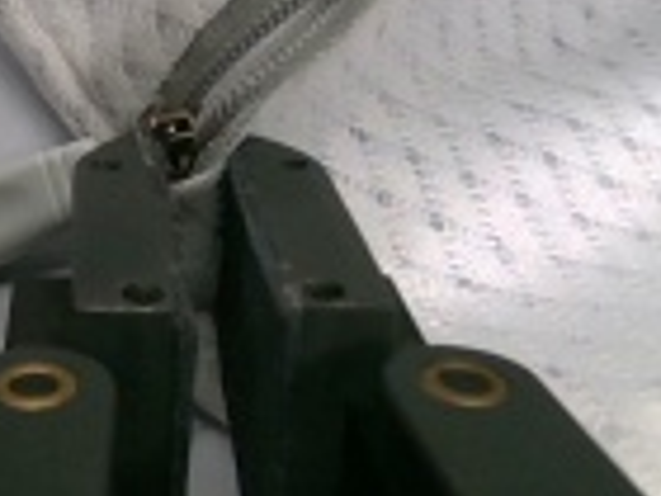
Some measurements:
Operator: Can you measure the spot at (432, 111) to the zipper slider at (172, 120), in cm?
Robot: Best guess: 2.7 cm.
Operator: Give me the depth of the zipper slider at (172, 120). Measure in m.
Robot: The depth is 0.099 m.
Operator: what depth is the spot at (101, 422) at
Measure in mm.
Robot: It's roughly 64 mm from the lens.
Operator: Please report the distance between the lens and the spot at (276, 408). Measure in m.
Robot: The camera is 0.076 m from the spot at (276, 408).
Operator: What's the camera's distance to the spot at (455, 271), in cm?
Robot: Close to 10.5 cm.
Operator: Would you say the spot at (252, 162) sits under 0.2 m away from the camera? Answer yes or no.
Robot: yes
